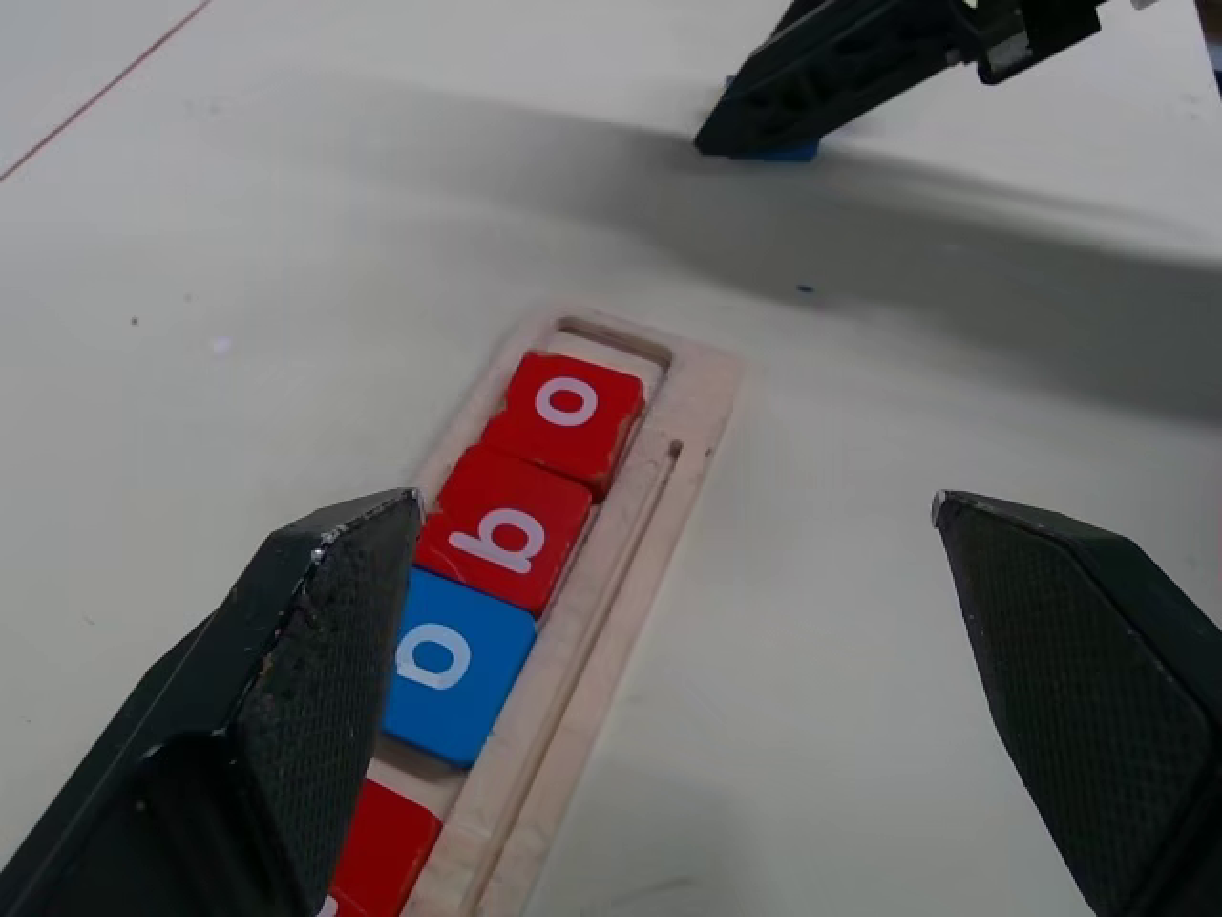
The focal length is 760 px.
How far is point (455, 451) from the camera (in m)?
0.176
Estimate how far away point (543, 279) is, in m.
0.206
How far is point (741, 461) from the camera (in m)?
0.181
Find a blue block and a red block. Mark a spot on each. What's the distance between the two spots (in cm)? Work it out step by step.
Blue block: pixel (464, 644), depth ≈ 14.8 cm
Red block: pixel (569, 409), depth ≈ 17.9 cm
Offset in the image plane ≈ 5.2 cm
Depth offset = 17.9 - 14.8 = 3.1 cm
Straight-line distance = √(offset in the image plane² + depth offset²) = √(5.2² + 3.1²) = 6.1 cm
